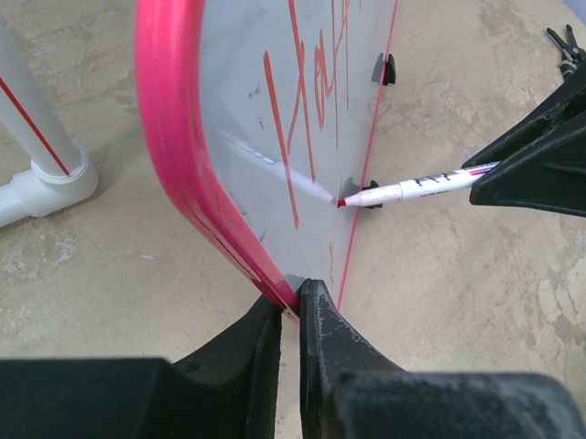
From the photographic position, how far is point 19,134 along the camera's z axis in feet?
0.715

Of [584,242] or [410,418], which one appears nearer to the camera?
[410,418]

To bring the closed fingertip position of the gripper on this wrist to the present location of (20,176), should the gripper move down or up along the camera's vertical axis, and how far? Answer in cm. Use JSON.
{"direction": "up", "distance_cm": 5.4}

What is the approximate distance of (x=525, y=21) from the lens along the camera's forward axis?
52.0 centimetres

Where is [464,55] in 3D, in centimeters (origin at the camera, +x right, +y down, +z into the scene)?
(21.1, -20.2, 46.8)

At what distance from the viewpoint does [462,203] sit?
15.66 inches

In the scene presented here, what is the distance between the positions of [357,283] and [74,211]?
0.234 meters

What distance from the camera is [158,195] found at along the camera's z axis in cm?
32.8

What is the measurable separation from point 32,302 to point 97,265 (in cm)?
4.6

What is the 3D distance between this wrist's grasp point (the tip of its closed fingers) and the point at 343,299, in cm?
19.8

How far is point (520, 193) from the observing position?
0.615 ft

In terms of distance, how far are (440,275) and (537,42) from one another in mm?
381

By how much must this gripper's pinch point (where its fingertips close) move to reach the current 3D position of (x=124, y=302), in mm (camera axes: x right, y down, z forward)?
(-126, 35, 148)

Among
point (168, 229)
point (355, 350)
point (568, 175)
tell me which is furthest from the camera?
point (168, 229)

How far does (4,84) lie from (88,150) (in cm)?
15.4

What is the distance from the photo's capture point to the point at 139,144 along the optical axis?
33.8cm

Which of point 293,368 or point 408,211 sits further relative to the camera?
point 408,211

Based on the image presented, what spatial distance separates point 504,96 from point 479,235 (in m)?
0.195

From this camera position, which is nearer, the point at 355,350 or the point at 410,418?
the point at 410,418

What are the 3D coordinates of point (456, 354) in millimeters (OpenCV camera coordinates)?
(148, 122, 344)

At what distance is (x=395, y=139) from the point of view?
0.403 meters

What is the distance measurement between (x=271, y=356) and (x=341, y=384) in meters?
0.048

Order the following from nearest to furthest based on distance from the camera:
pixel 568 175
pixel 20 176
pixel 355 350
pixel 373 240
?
pixel 355 350
pixel 568 175
pixel 20 176
pixel 373 240

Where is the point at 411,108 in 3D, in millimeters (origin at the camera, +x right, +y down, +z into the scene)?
(130, -121, 422)

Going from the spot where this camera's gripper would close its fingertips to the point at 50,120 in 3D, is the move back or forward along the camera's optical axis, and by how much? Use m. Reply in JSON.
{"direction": "forward", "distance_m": 0.072}

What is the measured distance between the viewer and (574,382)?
0.361m

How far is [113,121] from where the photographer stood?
0.340 metres
